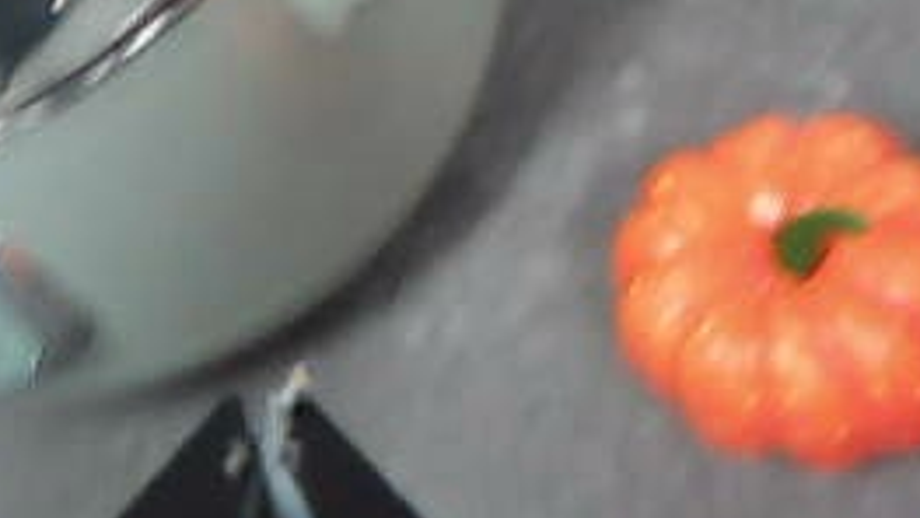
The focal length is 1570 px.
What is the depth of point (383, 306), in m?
0.444
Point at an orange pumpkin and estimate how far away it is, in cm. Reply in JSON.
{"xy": [809, 309], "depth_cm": 33.8}
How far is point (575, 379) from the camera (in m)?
0.408
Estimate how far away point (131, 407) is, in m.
0.461
